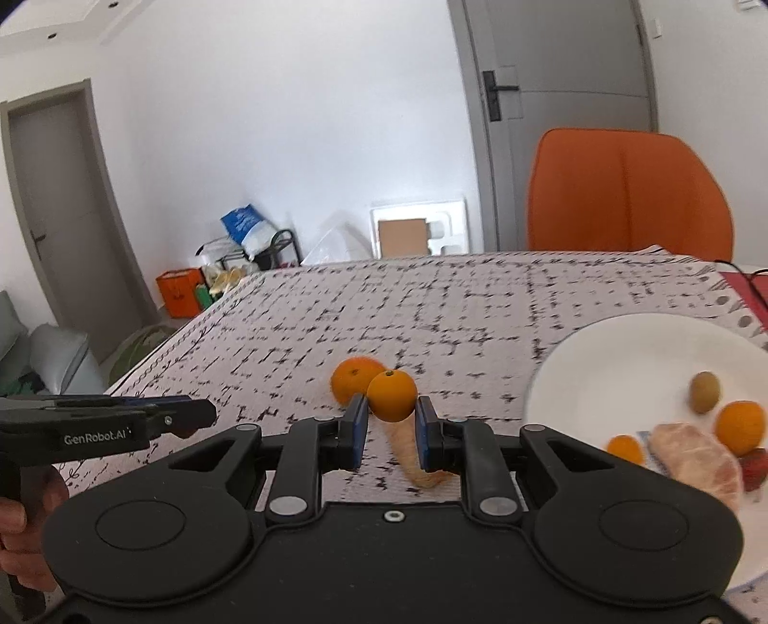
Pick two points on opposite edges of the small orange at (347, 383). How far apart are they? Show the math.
Actual size ≈ 3.8 cm
Edges: (335, 398), (370, 357)
Apparent size = √((370 − 335)² + (398 − 357)²) = 54 px
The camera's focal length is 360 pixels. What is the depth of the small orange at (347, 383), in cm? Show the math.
Distance = focal length × actual size ÷ apparent size = 360 × 3.8 ÷ 54 = 25.3 cm
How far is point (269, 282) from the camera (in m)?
0.511
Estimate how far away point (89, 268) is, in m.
1.816
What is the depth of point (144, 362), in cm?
37.0
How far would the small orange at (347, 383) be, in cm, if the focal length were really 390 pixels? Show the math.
Distance = focal length × actual size ÷ apparent size = 390 × 3.8 ÷ 54 = 27.4 cm
